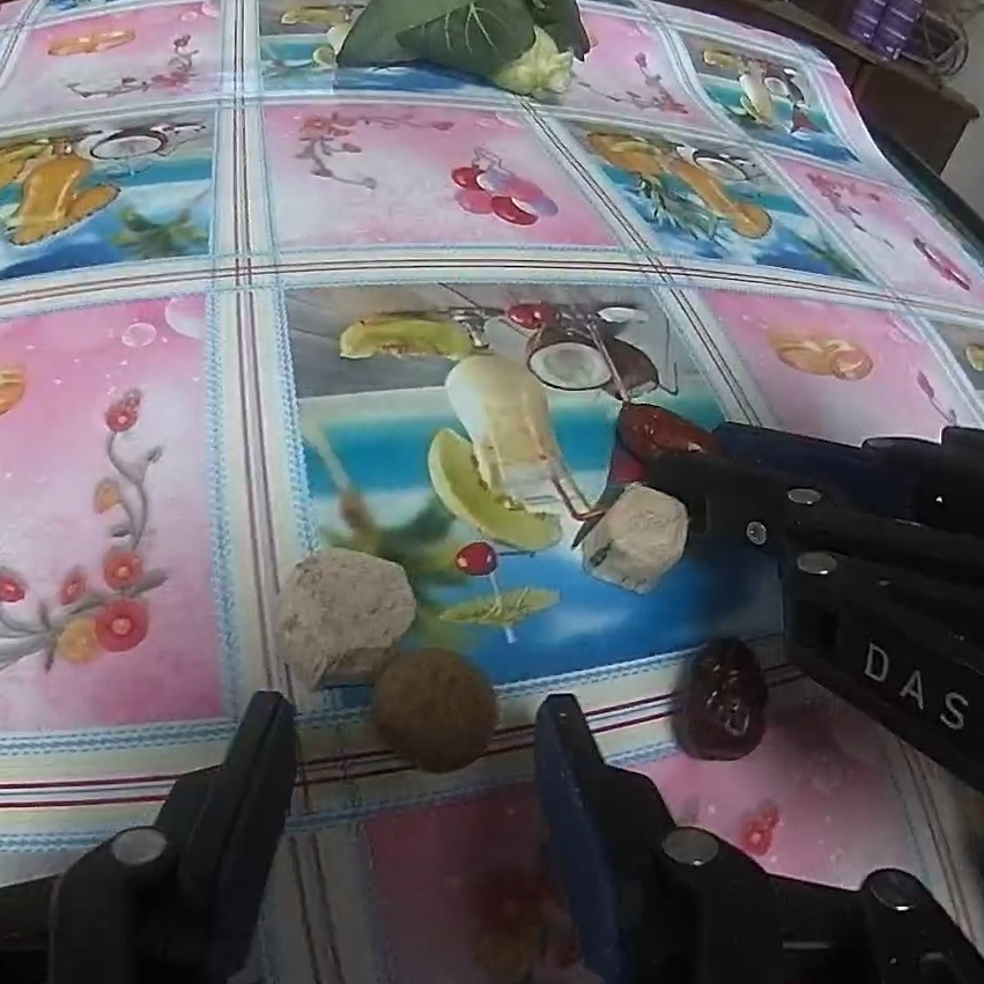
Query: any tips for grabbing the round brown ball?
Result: Center the jaws on it and close gently so it doesn't roll away or crack.
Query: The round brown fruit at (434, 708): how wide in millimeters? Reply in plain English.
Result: The width of the round brown fruit at (434, 708) is 23 mm.
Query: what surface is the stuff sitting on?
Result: It's a table covered with a colorful printed tablecloth.
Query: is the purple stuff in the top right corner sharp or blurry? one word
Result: Blurry
